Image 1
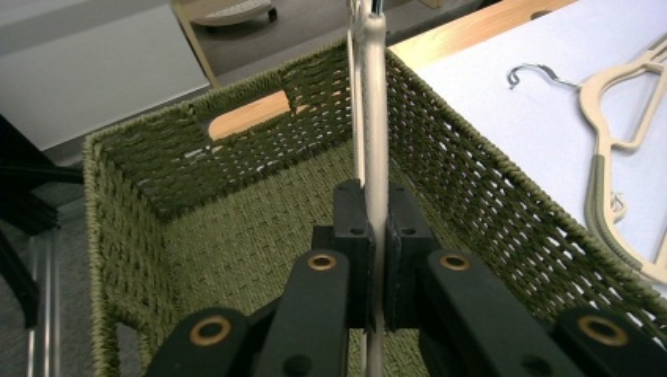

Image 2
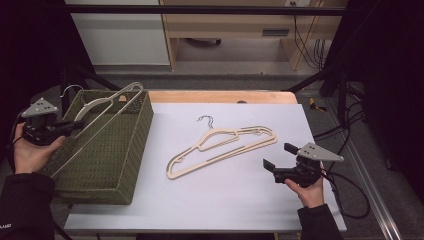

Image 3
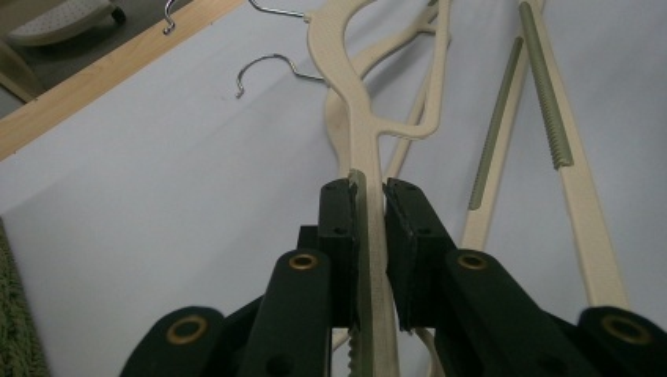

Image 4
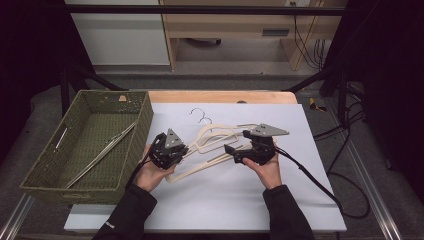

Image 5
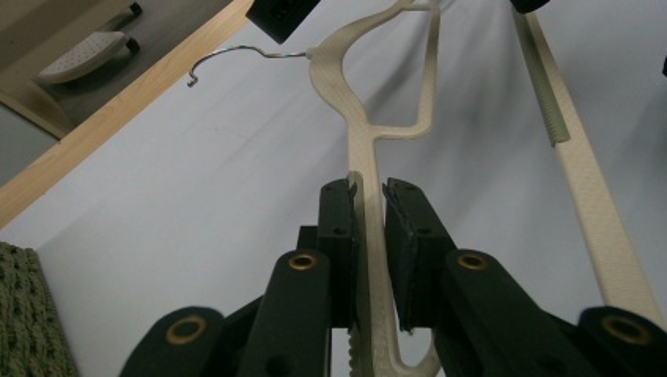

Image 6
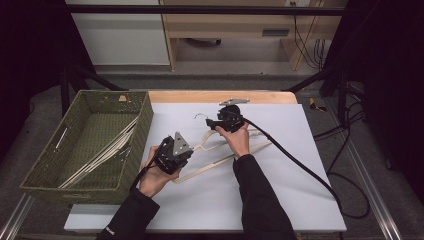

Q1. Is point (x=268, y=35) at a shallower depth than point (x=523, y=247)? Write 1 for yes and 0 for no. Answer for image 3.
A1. 0

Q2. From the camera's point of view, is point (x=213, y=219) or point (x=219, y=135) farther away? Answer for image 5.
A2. Point (x=219, y=135) lies farther out.

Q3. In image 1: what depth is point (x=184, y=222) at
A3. Depth: 0.352m.

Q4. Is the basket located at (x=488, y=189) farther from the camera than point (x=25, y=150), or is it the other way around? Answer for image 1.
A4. It's point (x=25, y=150).

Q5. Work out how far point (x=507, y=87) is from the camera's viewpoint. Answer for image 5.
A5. Approximately 0.238m.

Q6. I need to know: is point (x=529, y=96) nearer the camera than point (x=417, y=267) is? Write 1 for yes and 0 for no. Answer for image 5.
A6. 0

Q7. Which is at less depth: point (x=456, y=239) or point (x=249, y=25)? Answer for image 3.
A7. Point (x=456, y=239) is closer.

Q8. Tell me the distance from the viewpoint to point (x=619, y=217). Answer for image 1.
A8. Depth: 0.306m.

